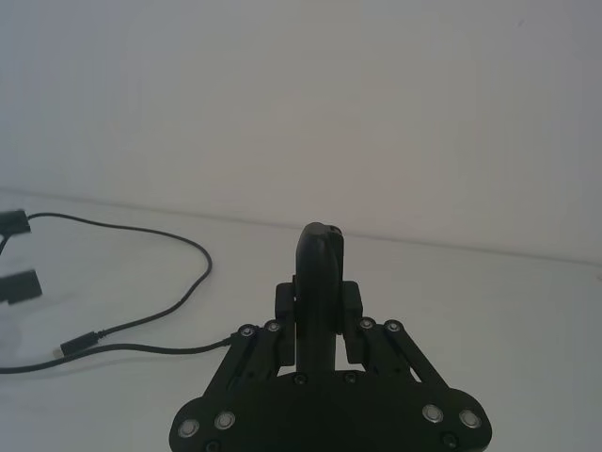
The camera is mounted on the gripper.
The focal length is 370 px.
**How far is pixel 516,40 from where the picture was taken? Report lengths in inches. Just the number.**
17.2

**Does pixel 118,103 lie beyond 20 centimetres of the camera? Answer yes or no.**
yes

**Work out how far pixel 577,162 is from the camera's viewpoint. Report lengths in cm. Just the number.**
47.9

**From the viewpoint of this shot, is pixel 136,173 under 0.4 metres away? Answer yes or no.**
no

